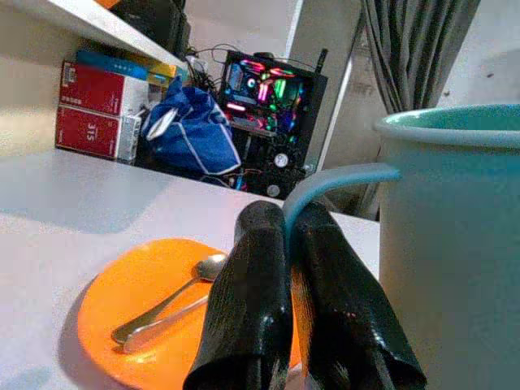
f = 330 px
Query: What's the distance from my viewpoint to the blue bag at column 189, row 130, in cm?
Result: 89.5 cm.
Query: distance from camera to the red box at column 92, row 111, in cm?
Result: 81.9 cm.
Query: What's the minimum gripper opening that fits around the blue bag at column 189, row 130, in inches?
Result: 10.5 in.
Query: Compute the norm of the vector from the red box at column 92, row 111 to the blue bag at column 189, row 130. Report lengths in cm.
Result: 24.2 cm.
